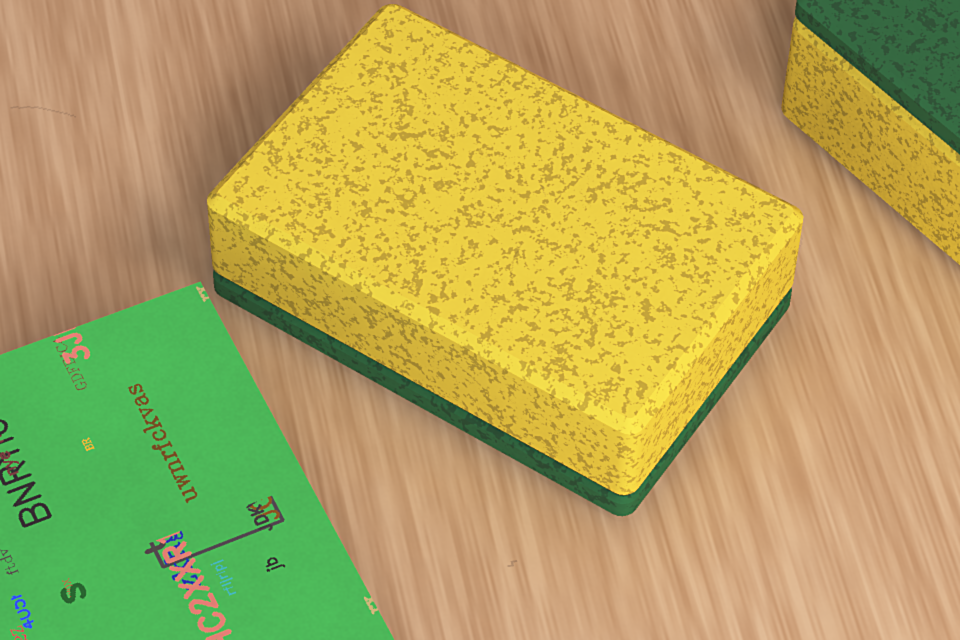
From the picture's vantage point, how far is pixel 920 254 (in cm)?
61.7

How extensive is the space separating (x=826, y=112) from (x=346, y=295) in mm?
107

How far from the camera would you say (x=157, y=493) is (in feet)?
1.819

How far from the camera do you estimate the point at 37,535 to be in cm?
54.9

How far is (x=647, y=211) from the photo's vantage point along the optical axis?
58.5cm

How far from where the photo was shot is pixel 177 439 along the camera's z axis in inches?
22.09

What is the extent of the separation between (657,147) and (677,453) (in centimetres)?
5.7

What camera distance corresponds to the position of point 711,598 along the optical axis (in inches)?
22.45

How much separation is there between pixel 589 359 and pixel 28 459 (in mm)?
99

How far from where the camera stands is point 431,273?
57.6 centimetres

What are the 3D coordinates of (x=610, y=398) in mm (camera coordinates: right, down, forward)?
(23, 14, 560)

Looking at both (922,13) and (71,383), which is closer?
(71,383)

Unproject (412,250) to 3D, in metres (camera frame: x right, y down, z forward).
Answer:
(-0.012, -0.013, 0.579)

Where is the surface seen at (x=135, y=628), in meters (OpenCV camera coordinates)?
(-0.058, 0.052, 0.538)

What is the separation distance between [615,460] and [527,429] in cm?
1.9

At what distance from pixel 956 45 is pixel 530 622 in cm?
13.7

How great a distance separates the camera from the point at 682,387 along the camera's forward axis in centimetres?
56.8

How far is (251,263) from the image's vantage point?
59.2 centimetres

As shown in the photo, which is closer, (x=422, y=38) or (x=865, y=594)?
(x=865, y=594)

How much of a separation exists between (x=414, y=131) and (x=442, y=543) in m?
0.078

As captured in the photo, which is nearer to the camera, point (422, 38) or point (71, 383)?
point (71, 383)
